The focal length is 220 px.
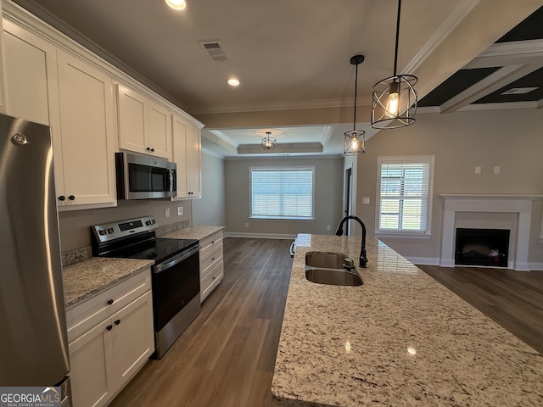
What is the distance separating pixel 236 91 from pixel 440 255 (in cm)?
464

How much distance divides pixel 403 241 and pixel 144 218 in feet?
14.6

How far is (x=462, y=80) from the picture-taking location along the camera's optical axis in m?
2.87

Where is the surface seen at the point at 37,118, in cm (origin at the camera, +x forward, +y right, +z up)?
(128, -134, 49)

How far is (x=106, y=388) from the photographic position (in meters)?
1.45

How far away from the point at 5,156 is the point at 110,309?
41.3 inches

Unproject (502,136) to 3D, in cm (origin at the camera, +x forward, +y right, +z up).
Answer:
(393, 407, 117)

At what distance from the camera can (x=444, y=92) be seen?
10.9 ft

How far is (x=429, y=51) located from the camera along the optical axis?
6.75 feet

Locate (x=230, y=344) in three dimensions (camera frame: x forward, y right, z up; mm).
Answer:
(2195, -404, -1387)

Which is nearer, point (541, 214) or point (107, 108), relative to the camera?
point (107, 108)

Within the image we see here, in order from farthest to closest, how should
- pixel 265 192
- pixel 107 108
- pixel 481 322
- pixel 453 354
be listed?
pixel 265 192 → pixel 107 108 → pixel 481 322 → pixel 453 354

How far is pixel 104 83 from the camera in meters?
1.73

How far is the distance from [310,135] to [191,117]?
9.23 feet

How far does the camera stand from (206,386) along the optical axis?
1732 millimetres

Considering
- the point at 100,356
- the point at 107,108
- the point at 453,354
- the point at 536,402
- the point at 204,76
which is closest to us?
the point at 536,402

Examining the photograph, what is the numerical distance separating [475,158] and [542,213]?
4.69 ft

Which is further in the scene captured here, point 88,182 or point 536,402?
point 88,182

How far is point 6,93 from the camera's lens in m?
1.12

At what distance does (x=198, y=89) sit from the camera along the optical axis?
9.44 ft

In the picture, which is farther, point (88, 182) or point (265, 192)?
point (265, 192)

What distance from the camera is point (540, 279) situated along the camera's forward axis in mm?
3650

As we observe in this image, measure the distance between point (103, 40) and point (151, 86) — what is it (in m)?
0.83
